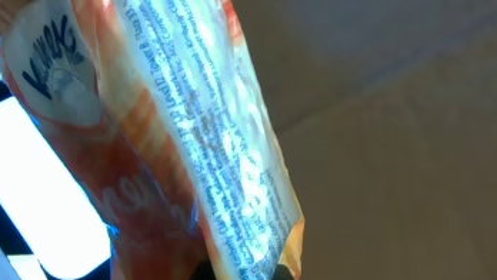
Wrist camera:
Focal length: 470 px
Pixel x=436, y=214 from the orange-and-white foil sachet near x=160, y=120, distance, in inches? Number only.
7.8
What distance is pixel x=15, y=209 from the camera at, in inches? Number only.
5.7
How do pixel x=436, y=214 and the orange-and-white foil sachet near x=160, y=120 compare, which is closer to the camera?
orange-and-white foil sachet near x=160, y=120
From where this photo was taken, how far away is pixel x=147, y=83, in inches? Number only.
2.8
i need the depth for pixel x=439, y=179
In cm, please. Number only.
22.4
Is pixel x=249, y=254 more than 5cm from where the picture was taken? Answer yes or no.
Yes
